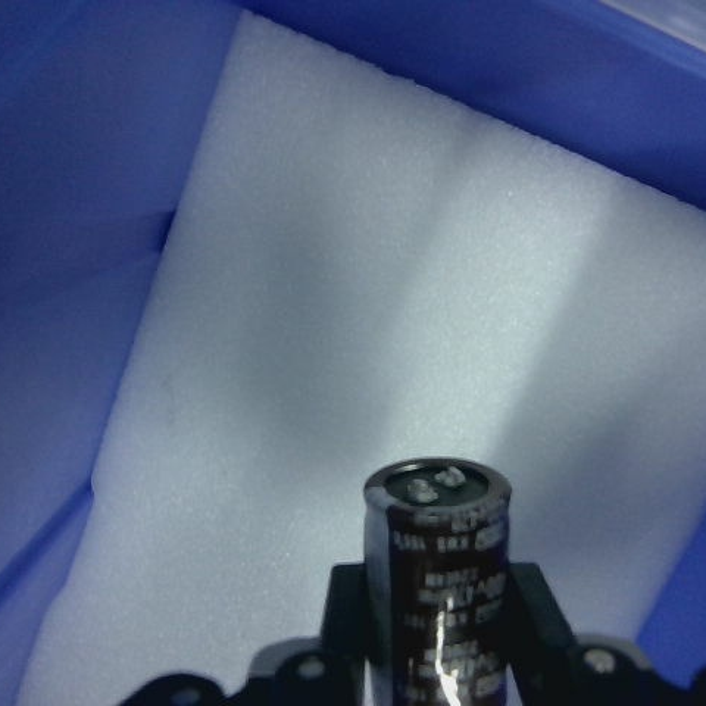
closest to fingertips? the bin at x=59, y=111 / the capacitor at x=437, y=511
A: the capacitor B: the bin
A: the capacitor

